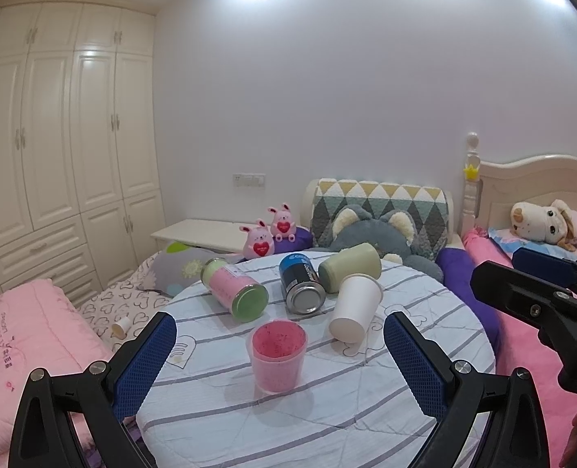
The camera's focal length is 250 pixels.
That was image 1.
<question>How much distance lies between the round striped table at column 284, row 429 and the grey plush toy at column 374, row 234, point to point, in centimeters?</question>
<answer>90.8 cm.</answer>
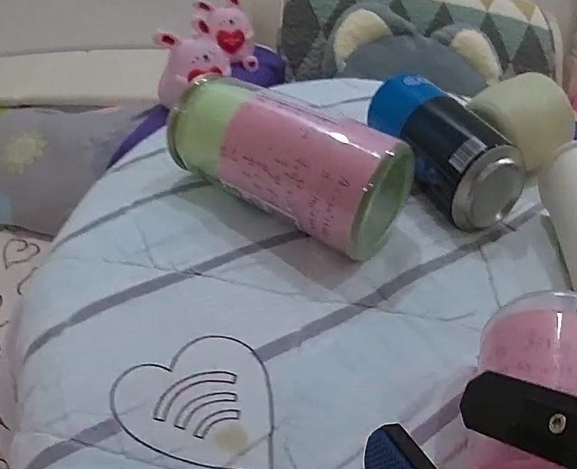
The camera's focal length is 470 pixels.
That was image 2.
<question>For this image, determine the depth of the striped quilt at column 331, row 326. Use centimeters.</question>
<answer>21.6 cm.</answer>
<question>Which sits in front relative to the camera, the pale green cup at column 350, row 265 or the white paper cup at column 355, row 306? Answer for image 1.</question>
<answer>The white paper cup.</answer>
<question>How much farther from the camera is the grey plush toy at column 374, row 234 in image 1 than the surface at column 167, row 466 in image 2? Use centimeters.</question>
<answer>86.0 cm.</answer>
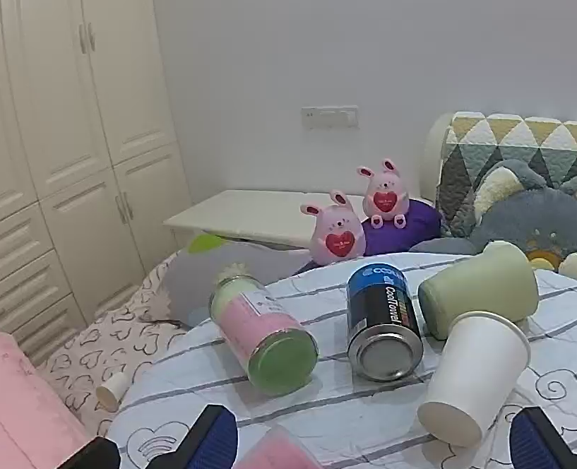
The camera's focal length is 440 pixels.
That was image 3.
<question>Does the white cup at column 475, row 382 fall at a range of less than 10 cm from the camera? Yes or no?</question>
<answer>No.</answer>
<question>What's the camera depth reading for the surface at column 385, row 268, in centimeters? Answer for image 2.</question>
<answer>25.3 cm.</answer>
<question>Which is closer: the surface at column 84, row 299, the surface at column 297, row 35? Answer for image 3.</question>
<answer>The surface at column 297, row 35.</answer>
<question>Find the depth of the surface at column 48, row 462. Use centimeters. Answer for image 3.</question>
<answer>62.2 cm.</answer>
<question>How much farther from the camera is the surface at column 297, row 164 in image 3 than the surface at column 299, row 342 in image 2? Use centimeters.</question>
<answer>156.7 cm.</answer>
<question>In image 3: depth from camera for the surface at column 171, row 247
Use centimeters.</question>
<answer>225.5 cm.</answer>
